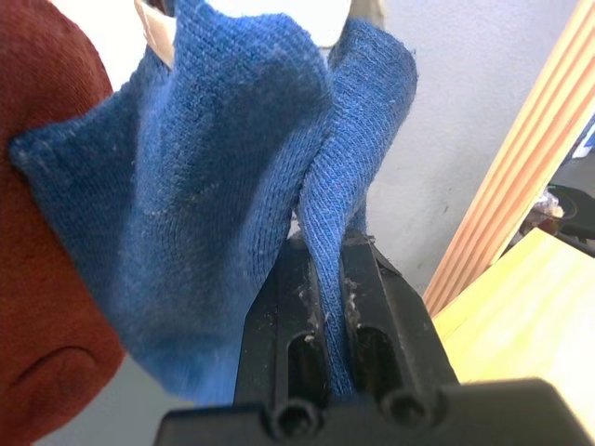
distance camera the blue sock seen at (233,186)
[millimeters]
79 millimeters
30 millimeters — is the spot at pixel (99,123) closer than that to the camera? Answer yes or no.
no
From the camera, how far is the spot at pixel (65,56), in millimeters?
77 millimeters
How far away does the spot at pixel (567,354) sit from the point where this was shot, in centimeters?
28.4 centimeters
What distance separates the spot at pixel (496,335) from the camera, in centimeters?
28.5 centimeters
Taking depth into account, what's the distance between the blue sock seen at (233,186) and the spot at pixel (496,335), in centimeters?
28.2 centimeters
